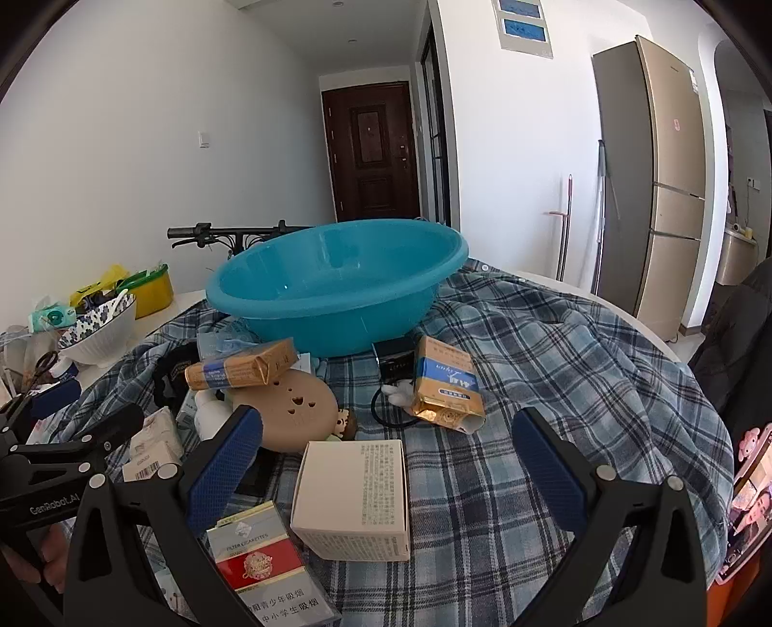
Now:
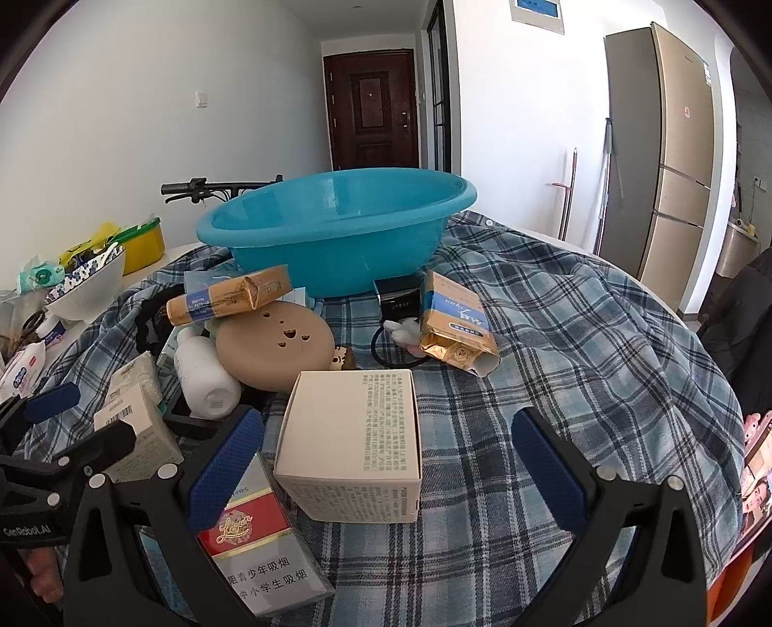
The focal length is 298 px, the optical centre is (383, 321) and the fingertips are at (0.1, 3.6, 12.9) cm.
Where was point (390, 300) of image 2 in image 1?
[387, 362]
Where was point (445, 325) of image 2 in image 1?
[434, 391]
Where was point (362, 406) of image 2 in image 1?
[360, 473]
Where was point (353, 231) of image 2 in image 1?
[352, 304]
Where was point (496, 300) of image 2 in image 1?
[487, 355]
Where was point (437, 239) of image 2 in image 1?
[433, 294]
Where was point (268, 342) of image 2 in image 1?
[279, 409]
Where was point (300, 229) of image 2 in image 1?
[304, 303]
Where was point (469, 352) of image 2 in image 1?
[456, 415]
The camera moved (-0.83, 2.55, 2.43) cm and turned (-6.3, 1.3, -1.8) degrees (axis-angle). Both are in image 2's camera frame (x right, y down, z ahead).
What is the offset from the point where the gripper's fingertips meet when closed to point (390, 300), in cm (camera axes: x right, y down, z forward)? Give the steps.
Same point in image 1: (387, 362)
Lens distortion: small
Without the rotation = (387, 362) rotated by (6.3, -1.3, 1.8) degrees = (379, 329)
Shift in y = 329 − 300 = 29 px
Pixels from centre = 329 − 321 = 8 px
Depth = (focal length × move down − pixels from centre × move ahead) ÷ shift = (298 × 2.55 − 8 × 2.43) ÷ 29 = (759.9 − 19.44) ÷ 29 = 740.46 ÷ 29 = 25.5 cm
Right of the camera = (x − centre x) × depth ÷ focal length = (390 − 383) × 25.5 ÷ 298 = 0.6 cm
Down from the camera = (y − centre y) × depth ÷ focal length = (300 − 321) × 25.5 ÷ 298 = -1.8 cm
Offset = (right, down, depth) − fingertips = (0.6, -1.8, 25.5) − (0.1, 3.6, 12.9) = (0.5, -5.4, 12.6) cm
If I closed now, would that point be between the fingertips? no
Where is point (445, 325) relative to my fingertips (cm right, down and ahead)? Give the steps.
Same point in image 1: (434, 391)
Lens distortion: too large to triangulate
Estimated depth ≈ 18.2 cm
Right of the camera = (x − centre x) × depth ÷ focal length = (445 − 383) × 18.2 ÷ 298 = 3.8 cm
Down from the camera = (y − centre y) × depth ÷ focal length = (325 − 321) × 18.2 ÷ 298 = 0.2 cm
Offset = (right, down, depth) − fingertips = (3.8, 0.2, 18.2) − (0.1, 3.6, 12.9) = (3.7, -3.4, 5.3) cm
If I closed now, would that point be between the fingertips? no
